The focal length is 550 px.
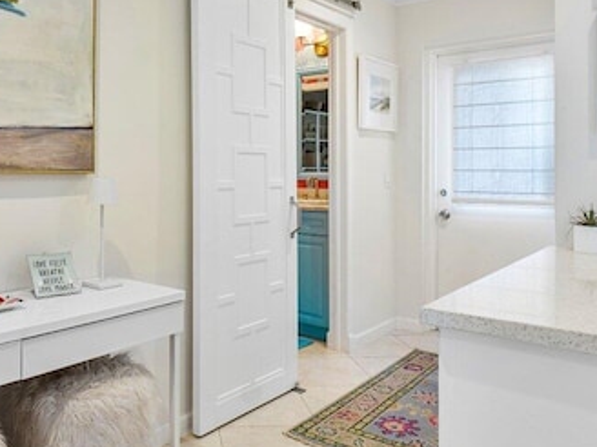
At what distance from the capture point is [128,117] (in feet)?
7.15

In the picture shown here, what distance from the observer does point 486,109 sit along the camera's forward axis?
4.23m

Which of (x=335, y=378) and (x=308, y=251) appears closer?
(x=335, y=378)

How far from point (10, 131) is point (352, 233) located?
255 cm

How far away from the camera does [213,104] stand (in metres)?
2.49

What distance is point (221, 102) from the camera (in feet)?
8.35

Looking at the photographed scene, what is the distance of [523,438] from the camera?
1.07 meters

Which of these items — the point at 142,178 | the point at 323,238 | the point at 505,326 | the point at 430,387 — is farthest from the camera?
the point at 323,238

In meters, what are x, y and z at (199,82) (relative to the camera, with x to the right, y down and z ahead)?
(-0.45, -0.63, 2.40)

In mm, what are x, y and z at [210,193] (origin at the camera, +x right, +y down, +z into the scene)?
(-413, -141, 2499)

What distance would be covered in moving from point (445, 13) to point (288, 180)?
2.08m

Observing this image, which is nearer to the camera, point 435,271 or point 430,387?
point 430,387

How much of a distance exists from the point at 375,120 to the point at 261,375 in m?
2.02

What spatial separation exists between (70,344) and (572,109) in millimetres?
1783

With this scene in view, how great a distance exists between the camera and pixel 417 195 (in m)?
4.39

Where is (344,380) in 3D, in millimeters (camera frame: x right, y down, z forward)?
(245, 914, 3393)

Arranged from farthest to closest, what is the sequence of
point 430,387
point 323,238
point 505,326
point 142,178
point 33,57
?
point 323,238
point 430,387
point 142,178
point 33,57
point 505,326

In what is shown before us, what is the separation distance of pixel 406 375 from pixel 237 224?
154cm

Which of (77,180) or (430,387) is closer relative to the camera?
(77,180)

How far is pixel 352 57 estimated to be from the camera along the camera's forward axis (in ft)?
12.4

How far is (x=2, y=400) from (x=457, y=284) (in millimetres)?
3398

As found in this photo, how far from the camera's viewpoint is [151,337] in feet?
6.02

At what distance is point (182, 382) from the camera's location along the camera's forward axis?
2543 millimetres
